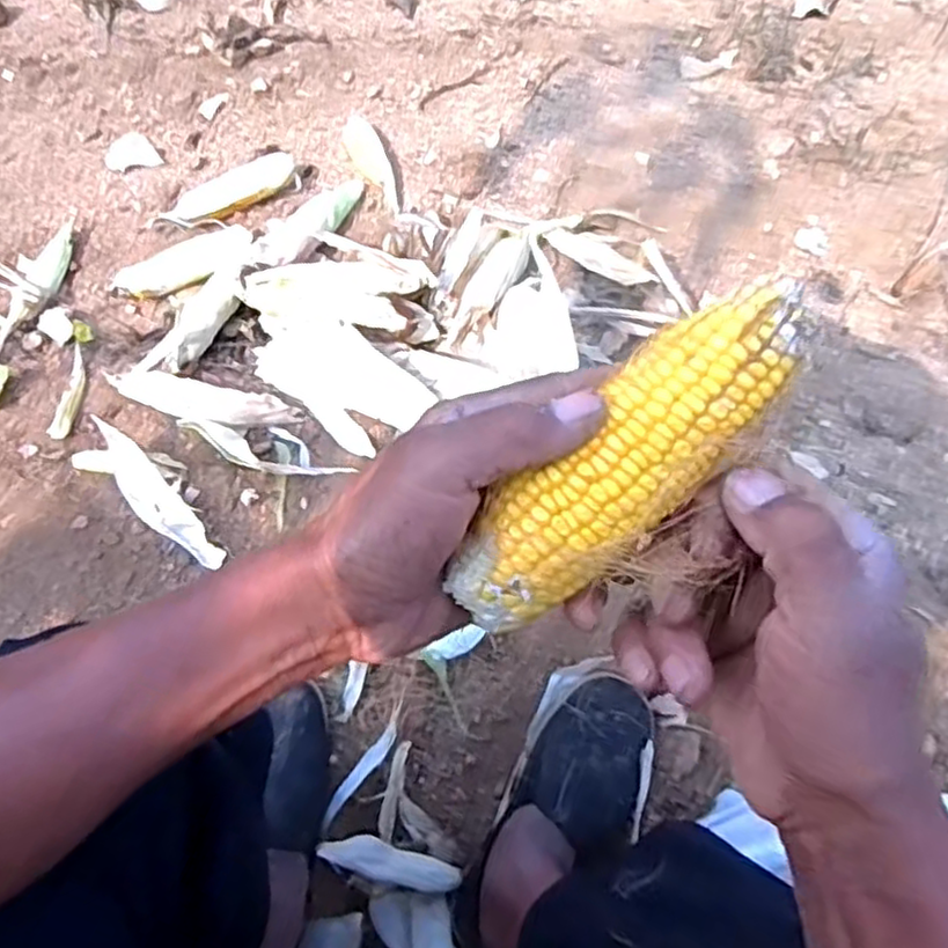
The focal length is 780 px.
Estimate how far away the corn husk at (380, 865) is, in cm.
69.2
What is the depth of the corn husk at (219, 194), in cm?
105.8
